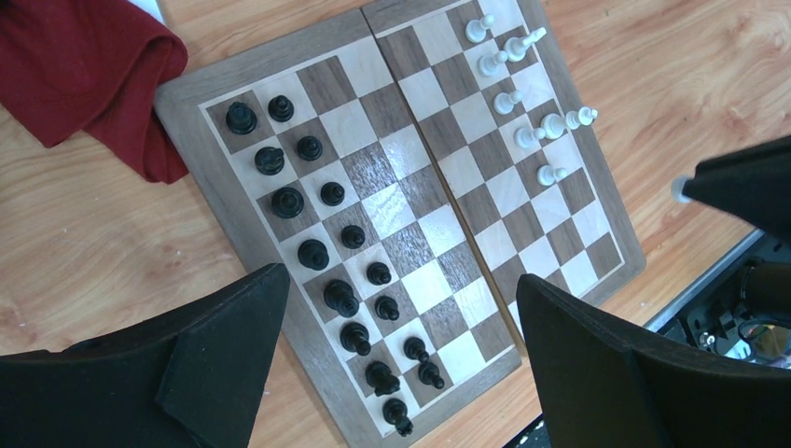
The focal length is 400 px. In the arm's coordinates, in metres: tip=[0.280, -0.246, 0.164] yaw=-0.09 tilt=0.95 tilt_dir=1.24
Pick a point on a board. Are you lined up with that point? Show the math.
Board: at (322, 67)
Going straight down, the gripper lands at: (342, 261)
Error right in the image: about -0.017 m
Error up in the image: about 0.125 m
Image right, in the arm's axes = (cos(yaw), sin(yaw)) = (cos(-0.09), sin(-0.09)) = (0.996, -0.090)
Image up, in the arm's axes = (-sin(yaw), cos(yaw)) = (0.090, 0.996)
Move = error right * image right + error up * image up = -0.017 * (0.996, -0.090) + 0.125 * (0.090, 0.996) = (-0.006, 0.126) m
Target = tip + move = (0.280, -0.246) + (-0.006, 0.126) = (0.274, -0.120) m
Length of the move = sqrt((-0.006)^2 + 0.126^2) = 0.126 m
Lined up (within 0.02 m)? 0.126 >= 0.02, so no
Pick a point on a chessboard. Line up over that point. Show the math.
Chessboard: at (446, 203)
Going straight down, the gripper lands at: (342, 261)
Error right in the image: about 0.074 m
Error up in the image: about 0.042 m
Image right, in the arm's axes = (cos(yaw), sin(yaw)) = (cos(-0.09), sin(-0.09)) = (0.996, -0.090)
Image up, in the arm's axes = (-sin(yaw), cos(yaw)) = (0.090, 0.996)
Move = error right * image right + error up * image up = 0.074 * (0.996, -0.090) + 0.042 * (0.090, 0.996) = (0.077, 0.035) m
Target = tip + move = (0.280, -0.246) + (0.077, 0.035) = (0.357, -0.211) m
Length of the move = sqrt(0.077^2 + 0.035^2) = 0.085 m
Lined up already (within 0.02 m)? 0.085 >= 0.02, so no
